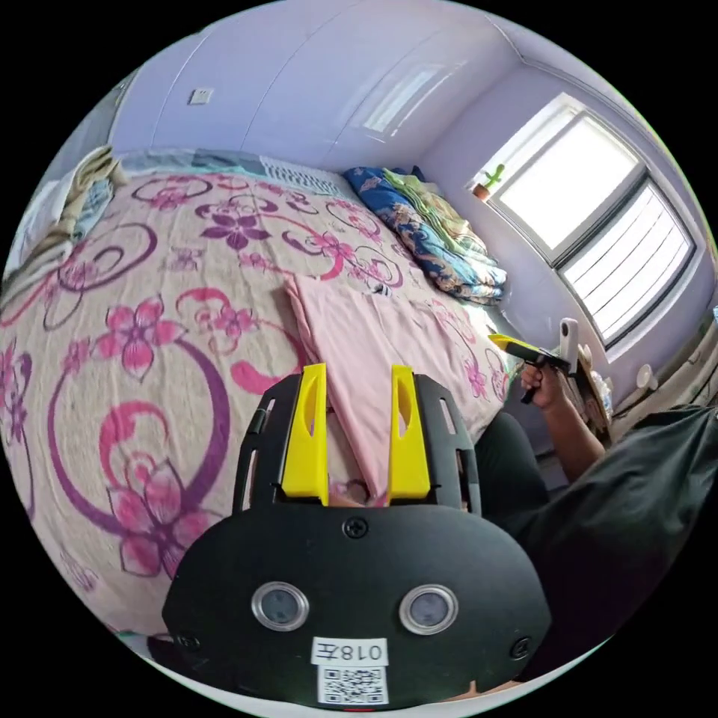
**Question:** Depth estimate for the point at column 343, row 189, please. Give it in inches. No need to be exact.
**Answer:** 45

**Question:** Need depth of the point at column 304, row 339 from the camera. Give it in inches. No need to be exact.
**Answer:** 14

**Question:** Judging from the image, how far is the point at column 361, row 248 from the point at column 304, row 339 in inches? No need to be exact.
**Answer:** 21

